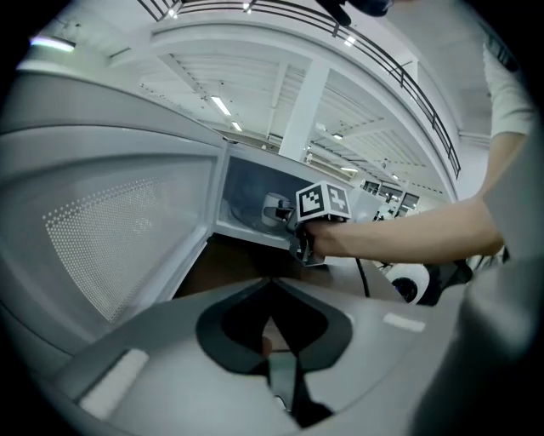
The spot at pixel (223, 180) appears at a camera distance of 11 inches.
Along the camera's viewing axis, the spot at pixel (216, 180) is 10 inches out.
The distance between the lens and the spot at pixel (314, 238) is 9 inches.
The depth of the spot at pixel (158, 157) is 3 inches.
